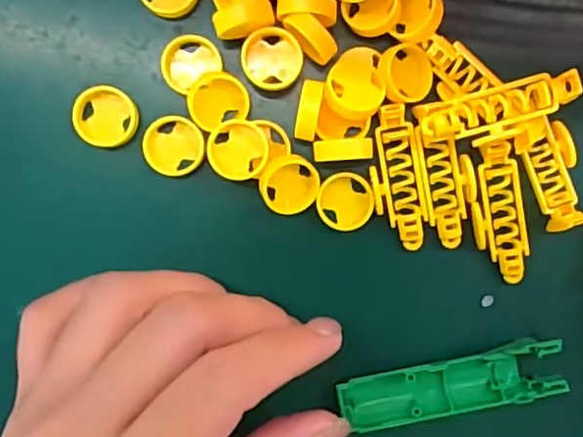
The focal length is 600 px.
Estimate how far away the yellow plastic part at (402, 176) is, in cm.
20.2
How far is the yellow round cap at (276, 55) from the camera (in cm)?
19.6
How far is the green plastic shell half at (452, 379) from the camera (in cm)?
20.7
